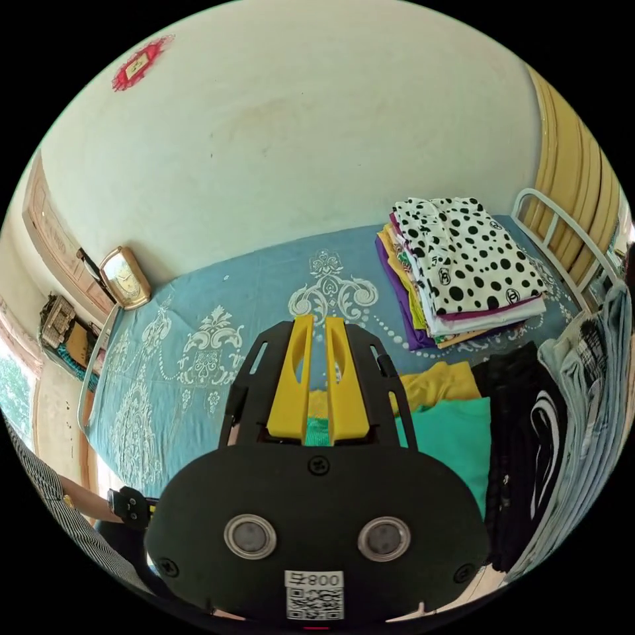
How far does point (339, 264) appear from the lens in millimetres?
670

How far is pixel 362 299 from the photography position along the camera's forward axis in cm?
56.5

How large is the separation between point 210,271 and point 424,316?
0.98m

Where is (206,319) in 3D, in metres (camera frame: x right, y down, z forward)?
(-0.456, -0.012, 0.679)

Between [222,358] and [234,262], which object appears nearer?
[222,358]

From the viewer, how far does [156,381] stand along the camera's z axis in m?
0.57

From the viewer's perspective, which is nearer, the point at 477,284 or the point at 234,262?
the point at 477,284

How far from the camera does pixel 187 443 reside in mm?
415

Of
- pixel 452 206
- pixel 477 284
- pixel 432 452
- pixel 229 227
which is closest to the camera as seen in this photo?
pixel 432 452

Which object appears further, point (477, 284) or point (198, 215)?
point (198, 215)

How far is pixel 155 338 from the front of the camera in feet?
2.34

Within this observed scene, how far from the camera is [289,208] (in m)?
0.71

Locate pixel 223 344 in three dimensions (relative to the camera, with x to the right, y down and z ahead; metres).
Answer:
(-0.324, 0.075, 0.591)

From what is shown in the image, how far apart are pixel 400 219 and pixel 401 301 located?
0.26 m

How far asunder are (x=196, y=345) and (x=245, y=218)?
1.937ft

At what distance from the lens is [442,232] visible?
0.41m

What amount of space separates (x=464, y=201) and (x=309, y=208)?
0.62 meters

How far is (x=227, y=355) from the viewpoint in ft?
1.85

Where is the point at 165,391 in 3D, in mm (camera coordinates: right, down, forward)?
(-587, 264, 539)

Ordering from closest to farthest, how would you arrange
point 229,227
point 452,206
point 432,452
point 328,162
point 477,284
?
1. point 432,452
2. point 477,284
3. point 452,206
4. point 328,162
5. point 229,227

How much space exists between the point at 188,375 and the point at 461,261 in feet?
3.02

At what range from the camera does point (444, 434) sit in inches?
7.94

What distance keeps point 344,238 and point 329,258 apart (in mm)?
147
